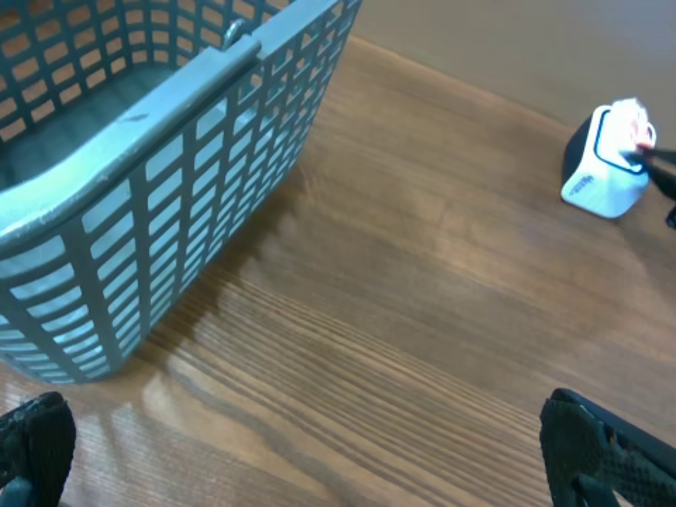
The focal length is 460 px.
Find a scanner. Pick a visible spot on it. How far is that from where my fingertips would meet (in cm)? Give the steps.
Where the fingertips would meet: pixel (304, 416), depth ~ 9.5 cm
Scanner: pixel (597, 185), depth ~ 58.0 cm
Ahead = object depth - fingertip depth = 58.0 - 9.5 = 48.5 cm
Right of the fingertips ~ 37.0 cm
Down from the fingertips ~ -12.2 cm
Total distance = sqrt(ahead**2 + right**2 + down**2) = sqrt(48.5**2 + 37.0**2 + (-12.2)**2) = 62.2 cm
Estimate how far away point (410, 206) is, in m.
0.551
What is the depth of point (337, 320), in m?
0.446
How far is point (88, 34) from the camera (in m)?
0.505
